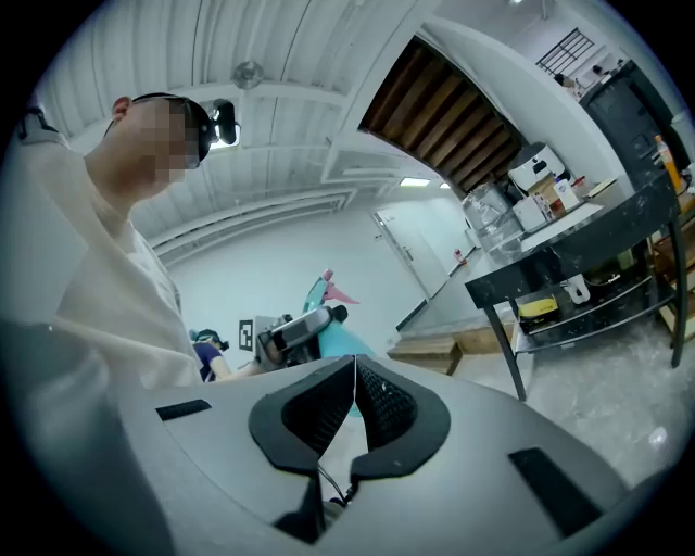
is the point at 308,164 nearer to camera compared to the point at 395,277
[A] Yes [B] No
A
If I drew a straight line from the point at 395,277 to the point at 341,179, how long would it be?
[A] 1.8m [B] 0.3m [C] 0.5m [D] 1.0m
A
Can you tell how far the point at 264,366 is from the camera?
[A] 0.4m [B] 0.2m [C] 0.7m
B
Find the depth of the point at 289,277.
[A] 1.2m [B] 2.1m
B
